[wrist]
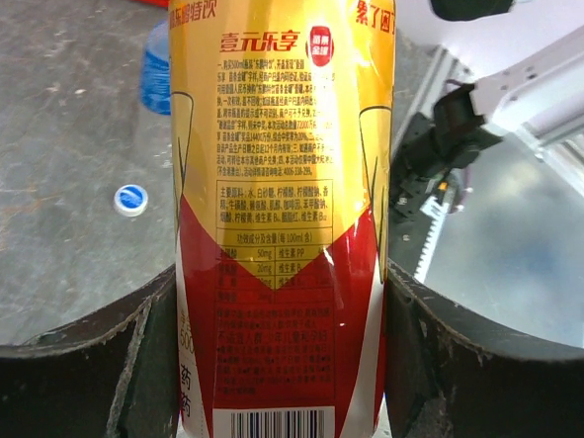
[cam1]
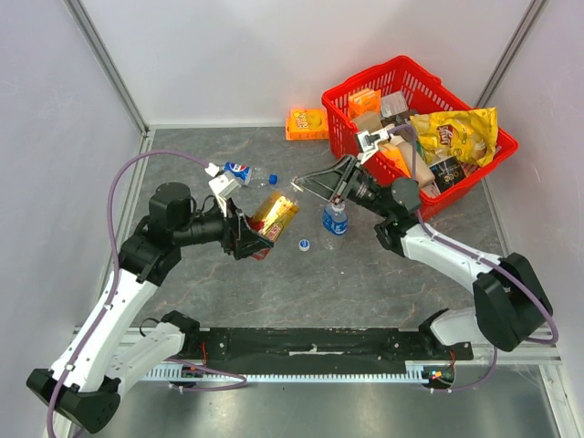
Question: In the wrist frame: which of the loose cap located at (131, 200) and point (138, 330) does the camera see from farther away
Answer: the loose cap located at (131, 200)

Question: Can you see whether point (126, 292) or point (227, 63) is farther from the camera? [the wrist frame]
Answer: point (126, 292)

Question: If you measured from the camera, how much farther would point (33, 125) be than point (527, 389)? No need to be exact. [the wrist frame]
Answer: 328mm

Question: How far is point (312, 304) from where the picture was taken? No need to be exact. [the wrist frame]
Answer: 98mm

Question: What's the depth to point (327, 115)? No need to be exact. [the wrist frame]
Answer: 94mm

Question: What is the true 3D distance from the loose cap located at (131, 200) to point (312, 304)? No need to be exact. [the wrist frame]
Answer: 339mm

